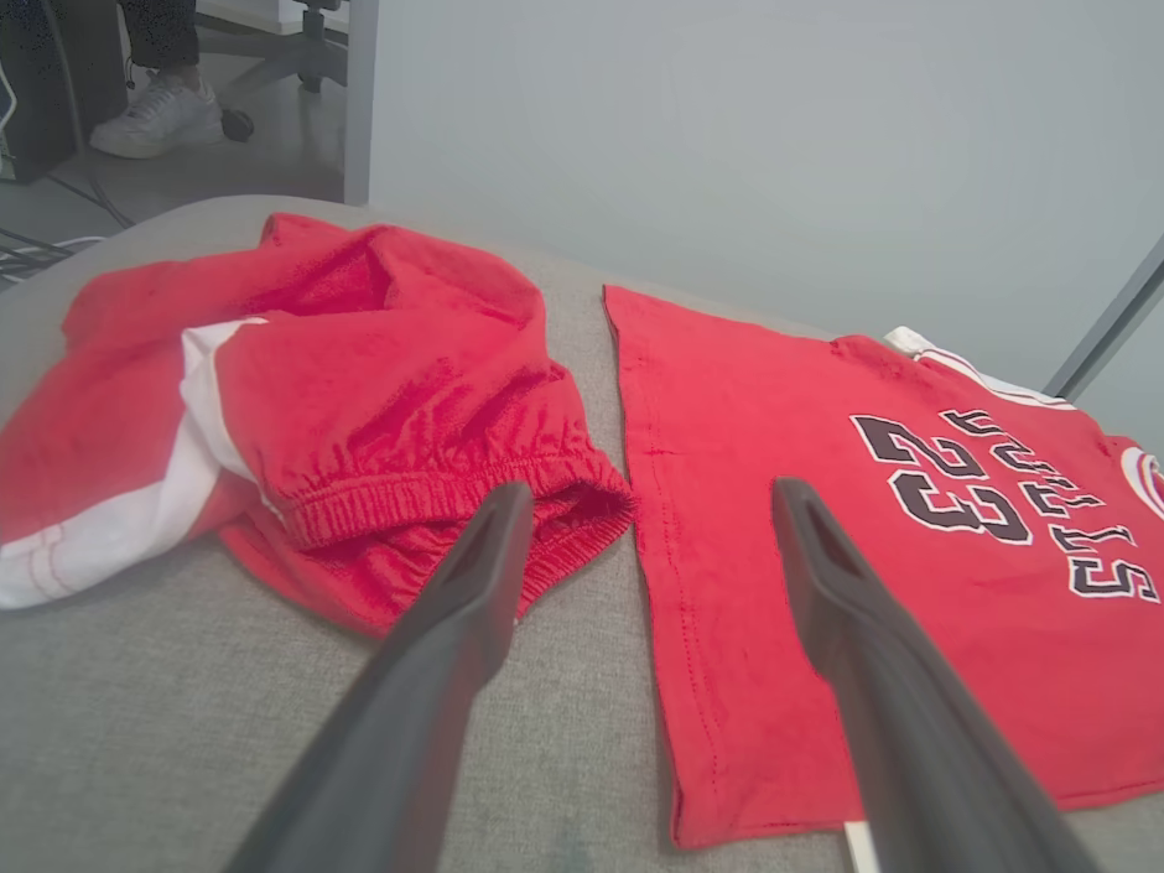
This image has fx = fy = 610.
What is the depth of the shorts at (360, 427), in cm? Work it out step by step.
Actual size: about 18.8 cm
Opposite edges: (22, 403), (593, 444)
Size in pixels = sqrt((593 - 22)^2 + (444 - 403)^2) = 572 px
Distance = focal length * actual size / size in pixels = 610 * 18.8 / 572 = 20.0 cm
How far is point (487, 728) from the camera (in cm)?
17.1
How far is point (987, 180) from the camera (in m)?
0.703
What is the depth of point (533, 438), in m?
0.222
